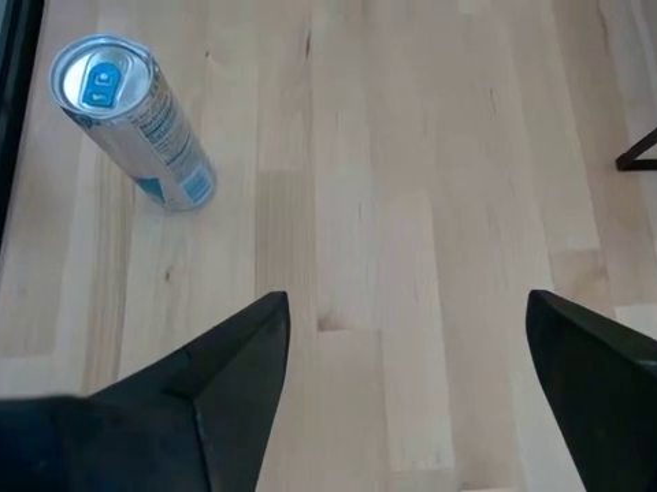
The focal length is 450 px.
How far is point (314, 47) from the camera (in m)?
0.400
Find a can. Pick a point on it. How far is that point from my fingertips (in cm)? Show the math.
Where the fingertips would meet: at (409, 321), depth ≈ 10.9 cm
Can: at (111, 90), depth ≈ 22.6 cm
Ahead = object depth - fingertip depth = 22.6 - 10.9 = 11.7 cm
Right of the fingertips ≈ -14.1 cm
Down from the fingertips ≈ -9.8 cm
Distance = √(ahead² + right² + down²) = √(11.7² + (-14.1)² + (-9.8)²) = 20.8 cm
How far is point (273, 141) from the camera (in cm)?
37.0
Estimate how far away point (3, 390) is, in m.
0.304
